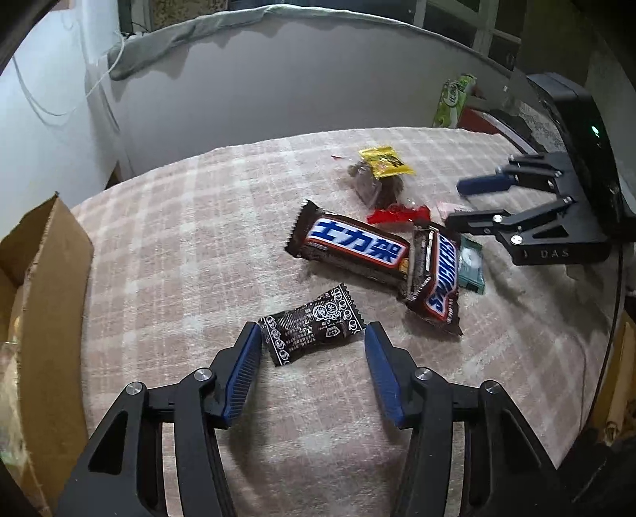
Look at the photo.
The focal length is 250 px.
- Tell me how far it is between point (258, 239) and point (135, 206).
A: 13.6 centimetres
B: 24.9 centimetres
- A: 13.6 centimetres
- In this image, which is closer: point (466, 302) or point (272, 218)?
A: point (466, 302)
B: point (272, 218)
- A: point (466, 302)
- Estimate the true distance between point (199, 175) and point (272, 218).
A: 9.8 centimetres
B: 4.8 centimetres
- A: 9.8 centimetres
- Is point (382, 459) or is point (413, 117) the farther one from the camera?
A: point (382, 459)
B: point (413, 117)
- B: point (413, 117)
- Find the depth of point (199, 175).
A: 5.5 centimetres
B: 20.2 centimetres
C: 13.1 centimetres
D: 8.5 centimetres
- B: 20.2 centimetres
